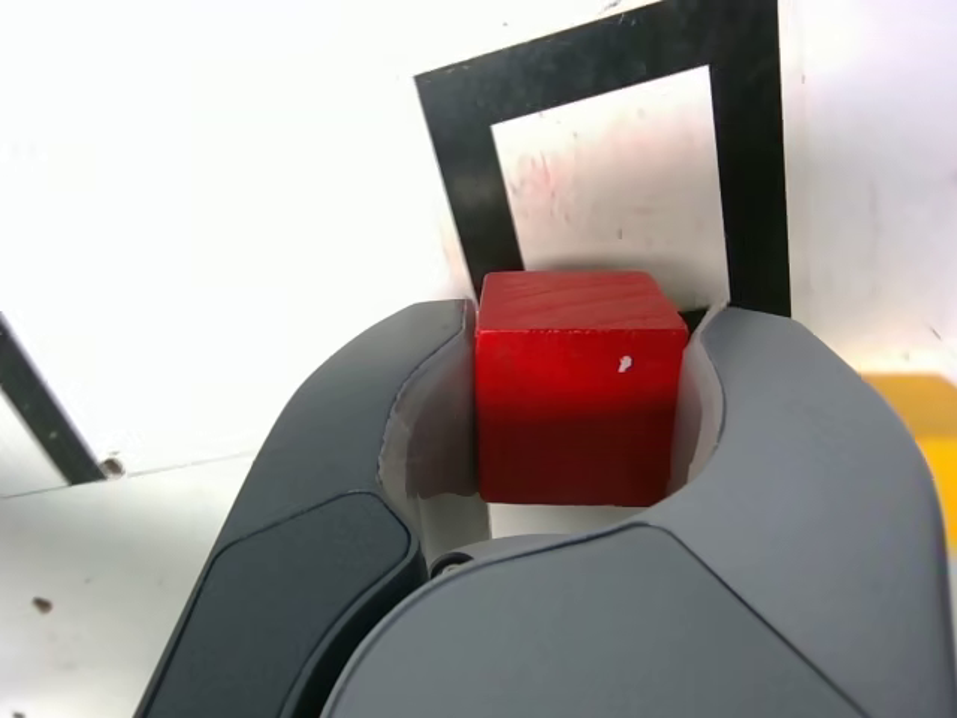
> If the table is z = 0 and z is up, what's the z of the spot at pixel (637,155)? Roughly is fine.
about 0.00 m
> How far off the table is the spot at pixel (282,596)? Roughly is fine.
about 0.14 m
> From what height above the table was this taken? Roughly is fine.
about 0.18 m
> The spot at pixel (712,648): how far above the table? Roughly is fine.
about 0.14 m
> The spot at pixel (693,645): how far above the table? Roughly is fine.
about 0.14 m
